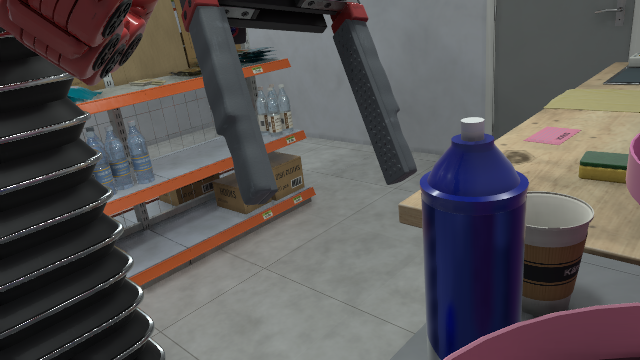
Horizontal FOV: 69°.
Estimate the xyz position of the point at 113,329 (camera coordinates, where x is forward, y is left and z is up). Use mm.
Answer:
(898, 398, -288)

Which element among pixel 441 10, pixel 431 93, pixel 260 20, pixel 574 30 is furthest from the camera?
pixel 431 93

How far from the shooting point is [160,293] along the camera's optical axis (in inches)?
90.21

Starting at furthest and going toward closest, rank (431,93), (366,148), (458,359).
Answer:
(366,148) → (431,93) → (458,359)

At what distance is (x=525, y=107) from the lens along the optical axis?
10.409ft

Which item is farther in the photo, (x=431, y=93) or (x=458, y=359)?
(x=431, y=93)

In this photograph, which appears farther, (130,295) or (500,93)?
(500,93)

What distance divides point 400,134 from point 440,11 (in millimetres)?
3415

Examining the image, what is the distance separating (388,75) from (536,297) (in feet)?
11.503

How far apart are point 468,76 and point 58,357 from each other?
10.364ft

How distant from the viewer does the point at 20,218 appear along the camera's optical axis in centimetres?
75.3

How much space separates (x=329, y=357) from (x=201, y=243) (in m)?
1.073

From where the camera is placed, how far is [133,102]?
7.152 ft

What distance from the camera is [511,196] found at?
0.278 m

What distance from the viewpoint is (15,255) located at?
0.765m

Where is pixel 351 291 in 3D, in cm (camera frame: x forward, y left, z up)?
(212.6, -14.4, -50.9)

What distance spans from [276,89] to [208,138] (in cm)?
97.1

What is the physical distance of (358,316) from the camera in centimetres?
195.2

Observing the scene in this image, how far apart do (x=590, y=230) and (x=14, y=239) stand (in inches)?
34.05

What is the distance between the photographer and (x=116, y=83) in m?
2.489

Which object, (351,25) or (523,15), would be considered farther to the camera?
(523,15)

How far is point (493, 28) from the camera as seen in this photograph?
3.130 m

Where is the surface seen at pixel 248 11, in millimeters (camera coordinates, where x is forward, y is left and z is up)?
(257, 39, 93)
